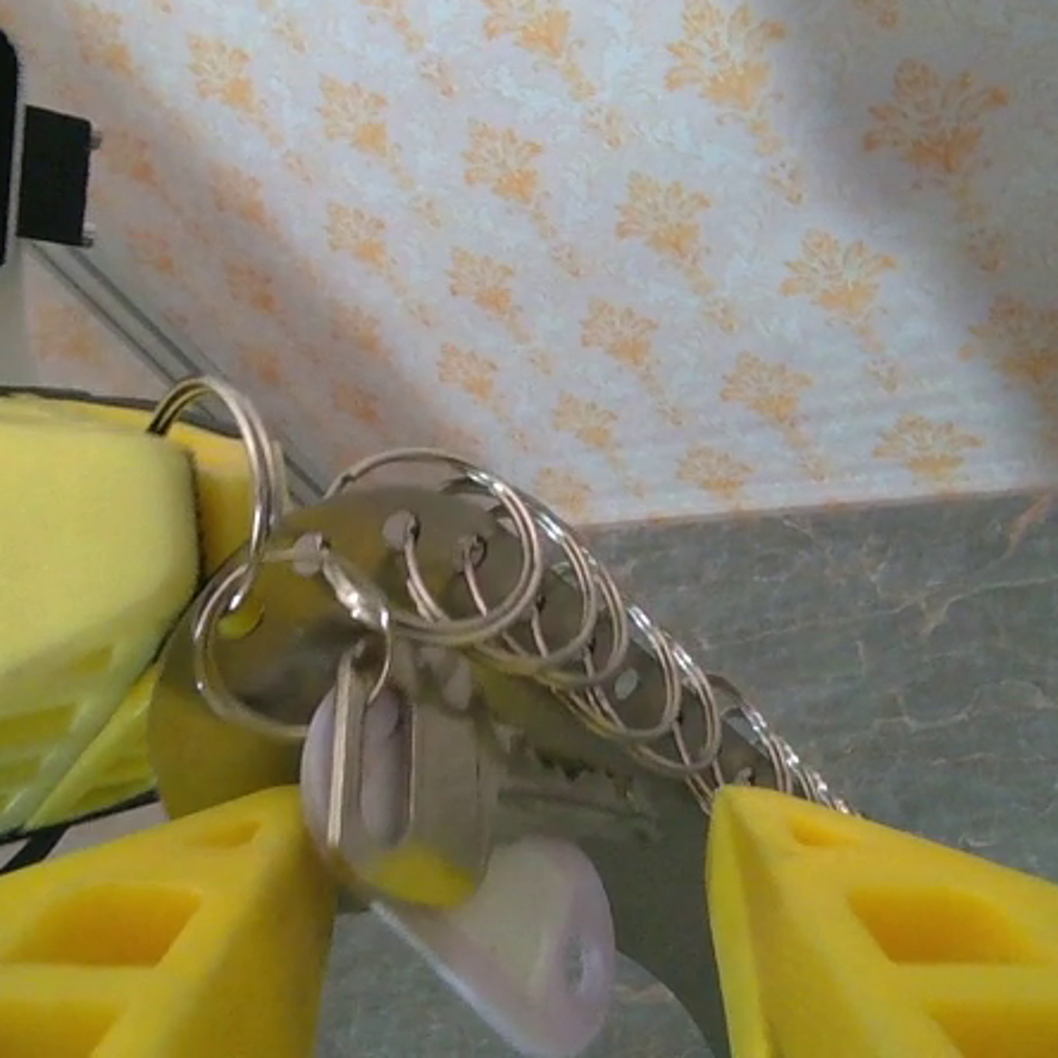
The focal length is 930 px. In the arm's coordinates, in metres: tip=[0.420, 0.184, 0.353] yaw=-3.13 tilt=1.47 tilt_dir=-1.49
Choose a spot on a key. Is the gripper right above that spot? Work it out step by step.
Key: pixel (532, 951)
Going straight down, the gripper lands at: (525, 828)
Error right in the picture ≈ -0.005 m
Error up in the picture ≈ -0.007 m
Picture right, in the arm's axes = (cos(yaw), sin(yaw)) = (cos(-3.13), sin(-3.13)) = (-1.000, -0.012)
Picture up, in the arm's axes = (-sin(yaw), cos(yaw)) = (0.012, -1.000)
Move = error right * picture right + error up * picture up = -0.005 * (-1.000, -0.012) + (-0.007) * (0.012, -1.000) = (0.005, 0.007) m
Target = tip + move = (0.420, 0.184) + (0.005, 0.007) = (0.425, 0.191) m
Distance to move = sqrt(0.005^2 + 0.007^2) = 0.009 m
Lined up (within 0.02 m)? 0.009 < 0.02, so yes
